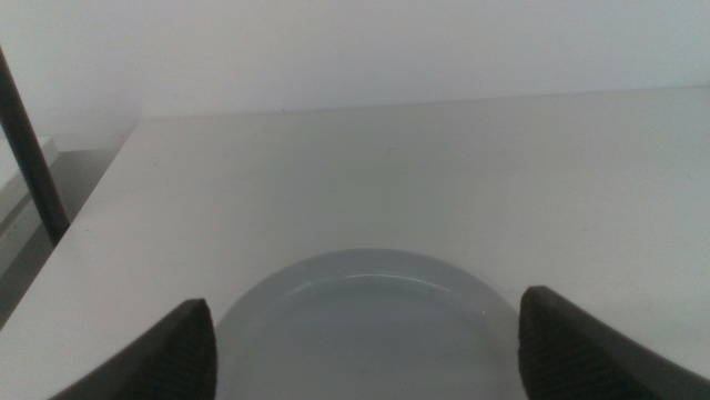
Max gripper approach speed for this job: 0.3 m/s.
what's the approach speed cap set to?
0.3 m/s

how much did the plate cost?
Can't tell from the photo.

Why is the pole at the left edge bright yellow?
It isn't yellow; the pole at the left edge is dark, close to black.

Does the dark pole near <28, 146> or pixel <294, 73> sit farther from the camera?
pixel <294, 73>

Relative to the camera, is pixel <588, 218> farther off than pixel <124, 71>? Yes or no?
no

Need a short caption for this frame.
A round grey plate sits on a pale tabletop between two dark gripper fingers.

